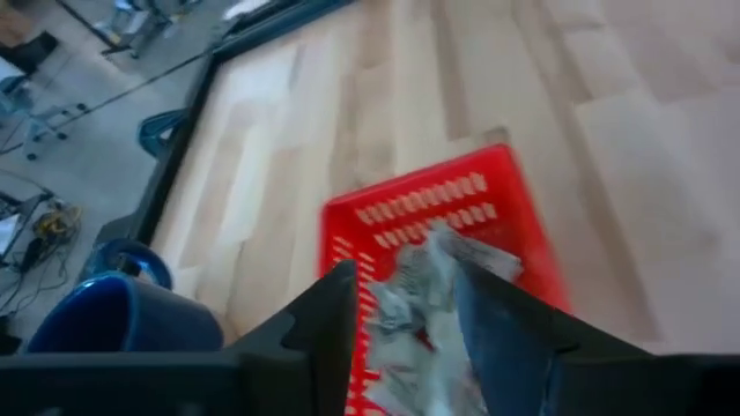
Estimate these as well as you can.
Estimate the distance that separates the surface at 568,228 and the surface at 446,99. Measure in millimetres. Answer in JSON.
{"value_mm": 148}
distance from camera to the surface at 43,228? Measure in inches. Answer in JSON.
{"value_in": 94.3}
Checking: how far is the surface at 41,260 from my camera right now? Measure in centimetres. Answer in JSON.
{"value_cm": 230.6}
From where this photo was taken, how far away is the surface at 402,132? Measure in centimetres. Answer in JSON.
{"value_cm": 30.8}
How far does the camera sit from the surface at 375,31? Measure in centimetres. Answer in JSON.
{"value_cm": 40.8}
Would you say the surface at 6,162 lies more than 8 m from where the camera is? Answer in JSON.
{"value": false}
